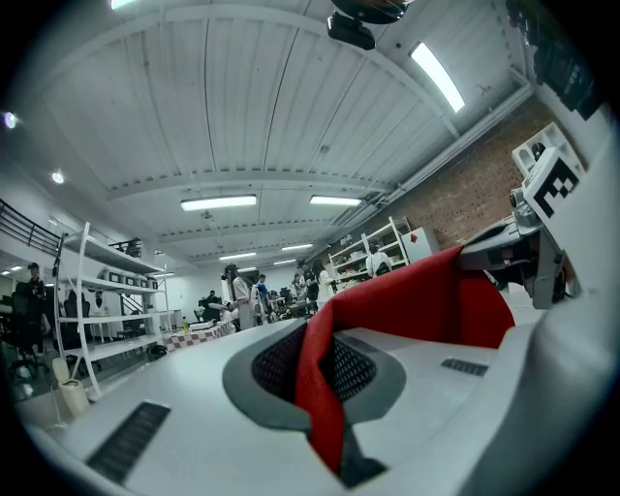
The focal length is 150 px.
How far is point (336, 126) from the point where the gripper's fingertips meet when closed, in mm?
2413

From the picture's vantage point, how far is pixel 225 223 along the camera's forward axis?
3392mm

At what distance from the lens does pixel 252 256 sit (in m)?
4.989

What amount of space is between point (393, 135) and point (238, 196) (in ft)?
9.230

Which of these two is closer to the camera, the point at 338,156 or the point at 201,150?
the point at 201,150

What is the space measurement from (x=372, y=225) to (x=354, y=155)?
2.492 meters

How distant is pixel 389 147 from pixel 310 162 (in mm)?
1552

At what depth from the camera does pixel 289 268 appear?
18.934 feet

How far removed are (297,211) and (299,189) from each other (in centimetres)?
96.5

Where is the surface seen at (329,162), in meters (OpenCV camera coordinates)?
(0.380, -1.519, 2.400)

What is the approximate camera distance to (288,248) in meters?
5.148

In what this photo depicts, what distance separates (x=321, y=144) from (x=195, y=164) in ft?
6.181

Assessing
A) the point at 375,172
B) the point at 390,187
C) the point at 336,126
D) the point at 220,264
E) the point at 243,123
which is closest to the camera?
the point at 243,123

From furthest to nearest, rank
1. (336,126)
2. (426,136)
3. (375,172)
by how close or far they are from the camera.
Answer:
(375,172) > (426,136) > (336,126)

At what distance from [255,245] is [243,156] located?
3.470m

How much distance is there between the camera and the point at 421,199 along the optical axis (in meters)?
2.877

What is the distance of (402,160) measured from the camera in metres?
2.632

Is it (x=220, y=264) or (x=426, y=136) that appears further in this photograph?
(x=220, y=264)

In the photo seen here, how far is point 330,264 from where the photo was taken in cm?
549.7

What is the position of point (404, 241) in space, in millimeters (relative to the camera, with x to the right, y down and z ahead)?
(2074, -119, 2857)

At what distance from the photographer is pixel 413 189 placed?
3.033 metres

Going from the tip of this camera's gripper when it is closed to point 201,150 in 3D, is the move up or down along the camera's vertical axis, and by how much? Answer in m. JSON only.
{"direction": "up", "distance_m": 1.334}

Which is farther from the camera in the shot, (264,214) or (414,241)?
(264,214)

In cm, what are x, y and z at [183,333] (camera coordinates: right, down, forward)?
(-151.0, 104.9, 130.3)

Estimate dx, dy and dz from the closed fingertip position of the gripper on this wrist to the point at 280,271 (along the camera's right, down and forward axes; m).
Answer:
(-1.101, 0.904, 5.512)

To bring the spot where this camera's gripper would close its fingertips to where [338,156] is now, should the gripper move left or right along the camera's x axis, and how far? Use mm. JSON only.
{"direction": "right", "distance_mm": 515}

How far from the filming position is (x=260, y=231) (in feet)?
13.086
